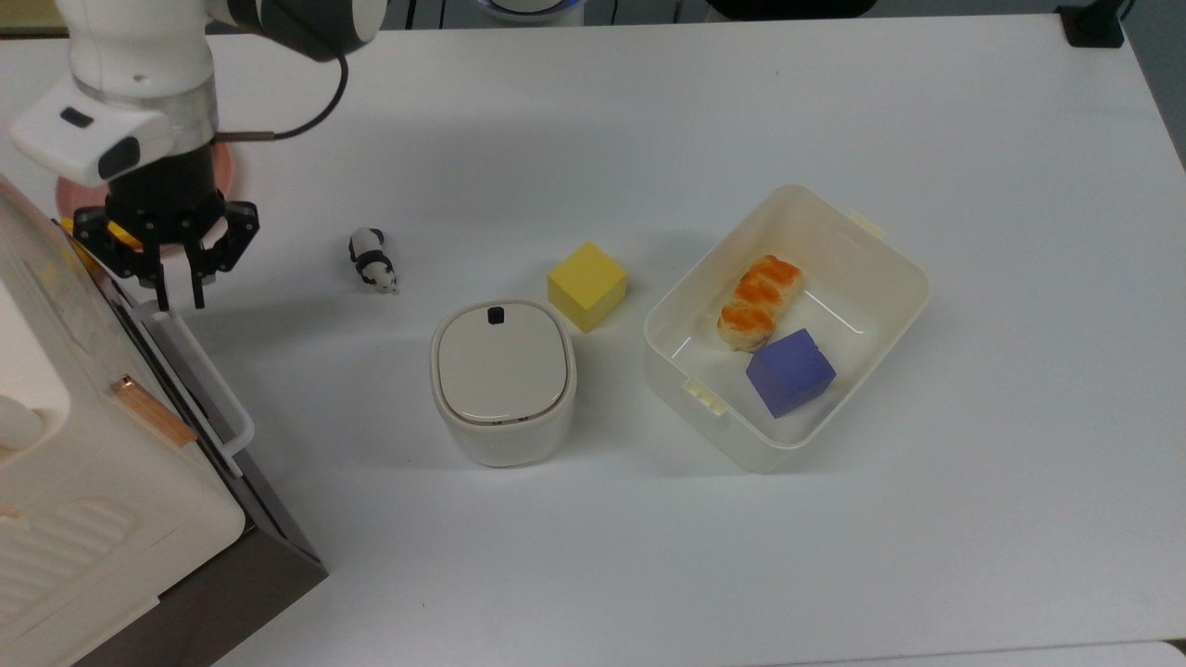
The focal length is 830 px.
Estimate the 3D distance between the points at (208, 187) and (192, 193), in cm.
1.7
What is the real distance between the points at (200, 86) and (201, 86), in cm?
0.1
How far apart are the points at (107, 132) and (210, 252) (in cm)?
18.1
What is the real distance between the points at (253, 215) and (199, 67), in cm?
15.2
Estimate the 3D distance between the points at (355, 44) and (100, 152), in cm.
18.0
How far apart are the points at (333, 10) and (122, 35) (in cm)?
12.7
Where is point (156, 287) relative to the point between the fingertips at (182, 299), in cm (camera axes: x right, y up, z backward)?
-0.6, 0.9, 3.2
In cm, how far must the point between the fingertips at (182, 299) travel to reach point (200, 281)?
3.8
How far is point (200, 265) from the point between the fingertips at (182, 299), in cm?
5.6
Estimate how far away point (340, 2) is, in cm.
54.9
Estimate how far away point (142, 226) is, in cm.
63.0
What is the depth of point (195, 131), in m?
0.57
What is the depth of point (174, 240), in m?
0.66
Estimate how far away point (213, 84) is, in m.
0.57
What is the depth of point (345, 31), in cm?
56.6
